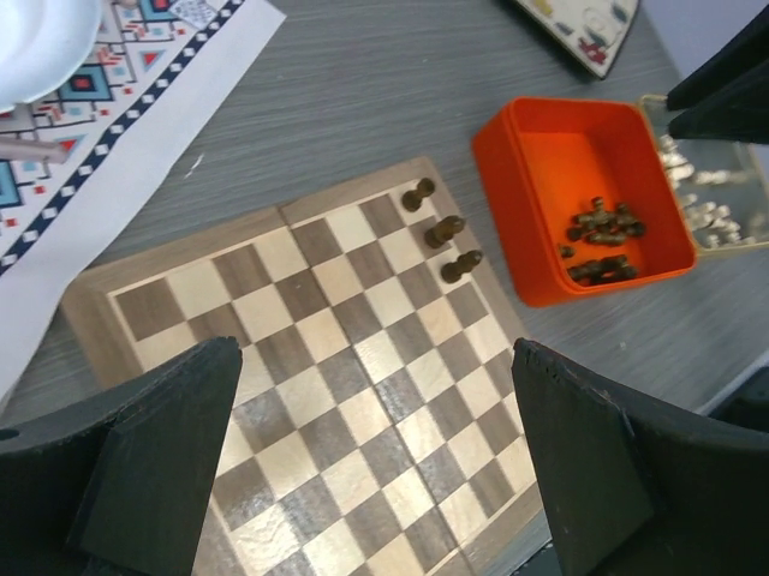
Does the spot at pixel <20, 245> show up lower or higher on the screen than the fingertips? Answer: Higher
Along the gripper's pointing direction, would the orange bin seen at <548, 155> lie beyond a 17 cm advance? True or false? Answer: True
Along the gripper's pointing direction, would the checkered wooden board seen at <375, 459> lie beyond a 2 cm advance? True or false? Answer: True
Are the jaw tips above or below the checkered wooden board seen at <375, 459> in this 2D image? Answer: Above
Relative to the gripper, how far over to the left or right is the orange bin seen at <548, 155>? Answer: Right by 0.178 m
